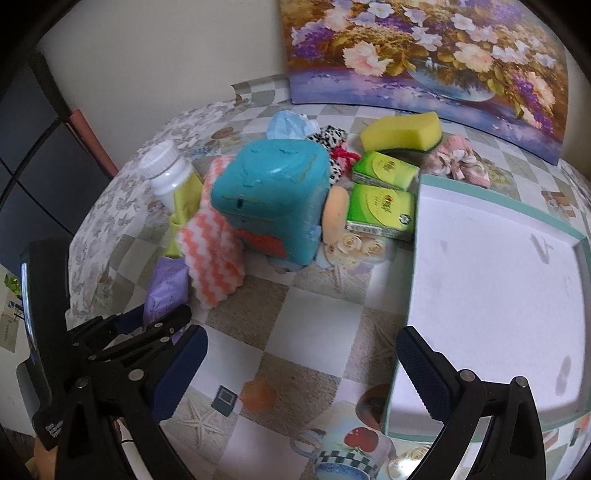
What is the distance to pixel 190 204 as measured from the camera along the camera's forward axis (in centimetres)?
23.0

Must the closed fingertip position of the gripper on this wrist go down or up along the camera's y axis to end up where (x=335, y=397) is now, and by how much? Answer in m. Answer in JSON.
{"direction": "down", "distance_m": 0.068}

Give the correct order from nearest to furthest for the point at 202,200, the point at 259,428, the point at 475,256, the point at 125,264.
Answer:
the point at 259,428 → the point at 475,256 → the point at 202,200 → the point at 125,264

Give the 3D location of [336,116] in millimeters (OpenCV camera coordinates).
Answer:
(64, -249, 333)

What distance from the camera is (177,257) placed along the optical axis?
9.21 inches

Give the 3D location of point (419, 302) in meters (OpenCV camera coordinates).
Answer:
(0.099, 0.035, 0.167)

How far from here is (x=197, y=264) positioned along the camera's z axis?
19.2 cm

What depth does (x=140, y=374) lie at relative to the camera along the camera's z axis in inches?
2.35

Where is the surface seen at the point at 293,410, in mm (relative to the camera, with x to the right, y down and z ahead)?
(-5, 117, 150)

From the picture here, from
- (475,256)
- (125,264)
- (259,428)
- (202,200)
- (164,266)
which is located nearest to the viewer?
(259,428)

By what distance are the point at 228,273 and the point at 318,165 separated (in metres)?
0.127

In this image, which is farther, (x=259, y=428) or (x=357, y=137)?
(x=357, y=137)

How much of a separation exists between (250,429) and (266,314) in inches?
4.11

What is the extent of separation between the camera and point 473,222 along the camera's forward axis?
18.8cm

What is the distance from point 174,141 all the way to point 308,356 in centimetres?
56.0

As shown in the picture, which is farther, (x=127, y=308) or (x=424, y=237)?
(x=127, y=308)

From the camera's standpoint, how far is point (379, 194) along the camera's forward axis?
0.203 meters

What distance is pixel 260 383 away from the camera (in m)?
0.165

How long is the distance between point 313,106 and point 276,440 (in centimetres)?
50.5

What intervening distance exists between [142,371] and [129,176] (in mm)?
574

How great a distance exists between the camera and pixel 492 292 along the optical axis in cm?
15.2

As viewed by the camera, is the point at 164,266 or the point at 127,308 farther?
the point at 127,308

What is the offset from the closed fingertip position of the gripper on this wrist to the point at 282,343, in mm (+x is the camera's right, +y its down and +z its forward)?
(-15, 32, 49)

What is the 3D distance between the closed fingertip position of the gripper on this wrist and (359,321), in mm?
67

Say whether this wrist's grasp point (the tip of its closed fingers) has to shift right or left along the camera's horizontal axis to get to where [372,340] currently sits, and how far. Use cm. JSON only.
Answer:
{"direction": "right", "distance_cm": 5.7}

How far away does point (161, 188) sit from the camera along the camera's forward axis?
21.4cm

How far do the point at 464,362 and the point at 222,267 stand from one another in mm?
232
